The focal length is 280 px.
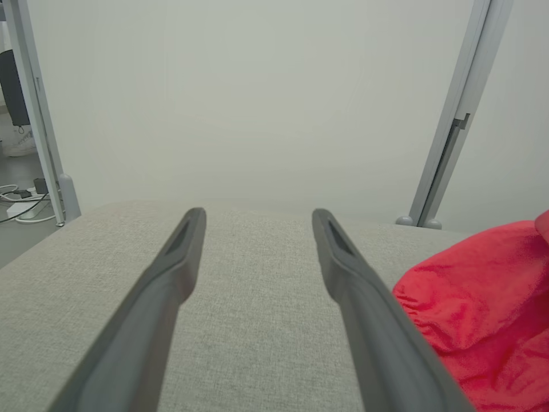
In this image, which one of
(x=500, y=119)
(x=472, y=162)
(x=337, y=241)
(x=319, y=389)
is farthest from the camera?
(x=472, y=162)

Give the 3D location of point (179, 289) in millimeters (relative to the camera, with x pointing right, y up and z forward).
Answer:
(-27, -24, 78)

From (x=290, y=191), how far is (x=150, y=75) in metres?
0.441

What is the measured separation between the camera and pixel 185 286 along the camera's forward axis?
8.2 cm

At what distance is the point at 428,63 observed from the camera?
0.558 metres

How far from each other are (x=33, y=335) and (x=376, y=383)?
285mm

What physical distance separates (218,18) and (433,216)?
2.239 feet

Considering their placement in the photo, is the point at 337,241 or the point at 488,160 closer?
the point at 337,241

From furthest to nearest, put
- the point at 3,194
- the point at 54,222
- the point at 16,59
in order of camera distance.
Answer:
1. the point at 3,194
2. the point at 54,222
3. the point at 16,59

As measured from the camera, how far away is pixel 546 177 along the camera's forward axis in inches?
24.66

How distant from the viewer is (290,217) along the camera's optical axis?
42.9 centimetres

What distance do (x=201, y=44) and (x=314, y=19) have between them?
0.247 metres

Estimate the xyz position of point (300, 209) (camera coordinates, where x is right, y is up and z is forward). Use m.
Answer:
(0.069, -0.009, 0.744)

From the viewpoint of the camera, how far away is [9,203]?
1101 mm

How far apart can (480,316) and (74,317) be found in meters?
0.337

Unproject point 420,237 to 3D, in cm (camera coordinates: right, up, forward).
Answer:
(20.3, -4.4, 39.5)

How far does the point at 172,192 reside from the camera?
78.1cm

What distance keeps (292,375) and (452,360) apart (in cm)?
11.8

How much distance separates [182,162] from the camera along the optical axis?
2.410 ft

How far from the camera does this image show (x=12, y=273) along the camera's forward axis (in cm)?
29.6

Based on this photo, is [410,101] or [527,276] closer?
[527,276]

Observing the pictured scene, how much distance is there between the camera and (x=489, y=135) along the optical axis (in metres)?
0.605

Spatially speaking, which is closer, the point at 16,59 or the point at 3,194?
the point at 16,59
